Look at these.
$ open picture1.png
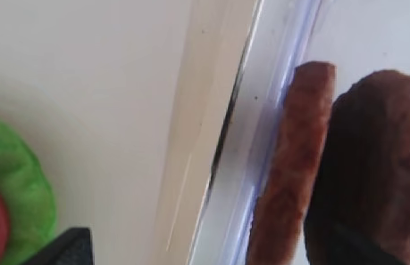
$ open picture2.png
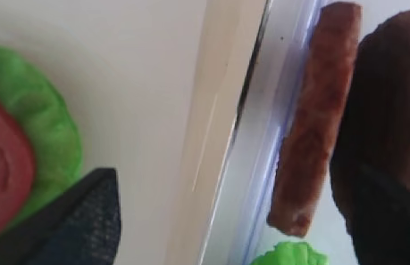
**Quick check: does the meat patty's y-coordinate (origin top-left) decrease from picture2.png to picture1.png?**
No

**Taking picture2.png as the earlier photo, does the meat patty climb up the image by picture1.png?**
No

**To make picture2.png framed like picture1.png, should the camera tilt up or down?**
Up

